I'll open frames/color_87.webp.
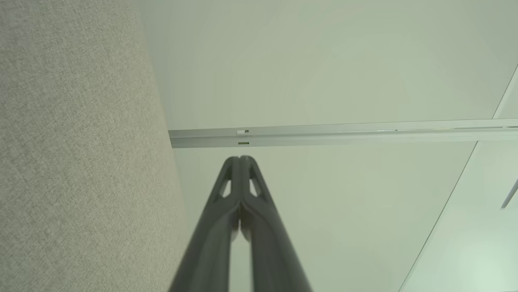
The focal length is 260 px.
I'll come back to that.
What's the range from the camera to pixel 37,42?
Somewhere near 15.8 cm.

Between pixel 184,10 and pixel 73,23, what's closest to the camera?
The nearer one is pixel 73,23.

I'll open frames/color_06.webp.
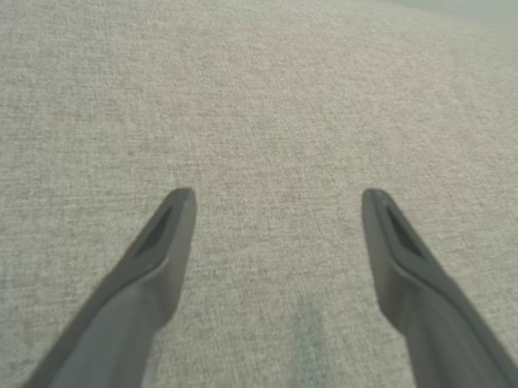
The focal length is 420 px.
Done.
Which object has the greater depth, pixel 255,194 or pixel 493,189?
I'd go with pixel 493,189.

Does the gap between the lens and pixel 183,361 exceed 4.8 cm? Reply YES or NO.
YES.

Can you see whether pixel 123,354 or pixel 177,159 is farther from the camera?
That would be pixel 177,159.

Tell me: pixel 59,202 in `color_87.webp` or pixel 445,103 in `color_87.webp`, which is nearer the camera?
Pixel 59,202 in `color_87.webp` is closer to the camera.

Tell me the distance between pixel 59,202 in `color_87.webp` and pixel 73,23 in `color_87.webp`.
It's about 14.7 cm.

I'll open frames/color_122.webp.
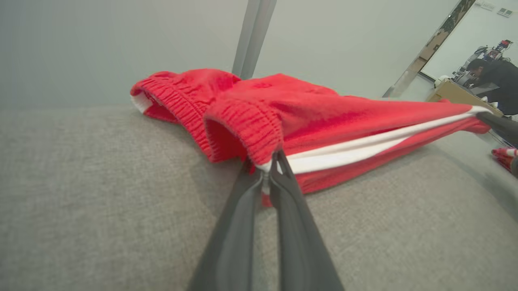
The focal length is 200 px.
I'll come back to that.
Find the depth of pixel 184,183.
Its depth is about 12.9 cm.

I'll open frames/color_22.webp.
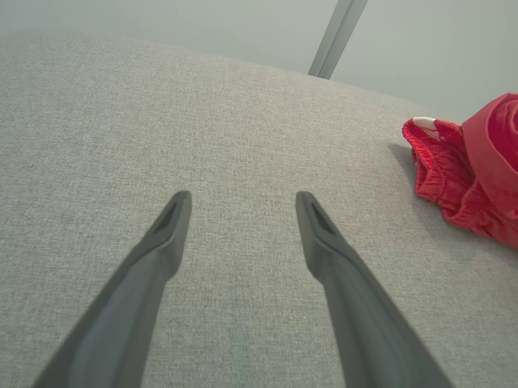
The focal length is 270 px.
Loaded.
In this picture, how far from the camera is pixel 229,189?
Somewhere near 20.2 cm.

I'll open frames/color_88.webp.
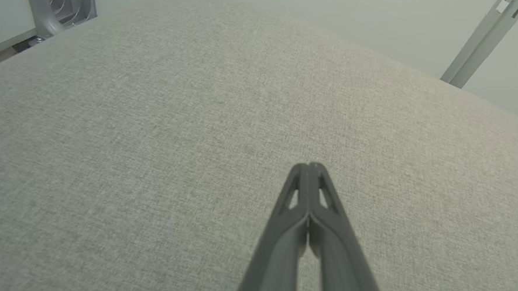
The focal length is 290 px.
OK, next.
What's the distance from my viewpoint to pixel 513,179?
Depth: 25.2 cm.

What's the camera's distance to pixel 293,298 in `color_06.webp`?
Approximately 13.1 cm.

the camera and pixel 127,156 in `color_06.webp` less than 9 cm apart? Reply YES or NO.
NO.

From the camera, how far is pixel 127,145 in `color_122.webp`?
Its depth is about 14.1 cm.

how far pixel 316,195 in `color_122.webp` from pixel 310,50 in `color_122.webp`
That's roughly 50.5 cm.

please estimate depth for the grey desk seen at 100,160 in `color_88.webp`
Somewhere near 18.7 cm.

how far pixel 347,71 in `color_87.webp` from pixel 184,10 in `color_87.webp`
Around 42.3 cm.

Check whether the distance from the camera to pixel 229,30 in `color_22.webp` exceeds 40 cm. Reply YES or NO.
YES.

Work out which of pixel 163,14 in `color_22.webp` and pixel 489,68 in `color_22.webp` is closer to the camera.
Pixel 163,14 in `color_22.webp` is the nearer one.

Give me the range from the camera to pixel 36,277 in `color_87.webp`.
Roughly 15.1 cm.

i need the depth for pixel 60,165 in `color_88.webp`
About 18.0 cm from the camera.

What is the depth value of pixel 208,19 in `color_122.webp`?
Roughly 37.3 cm from the viewpoint.

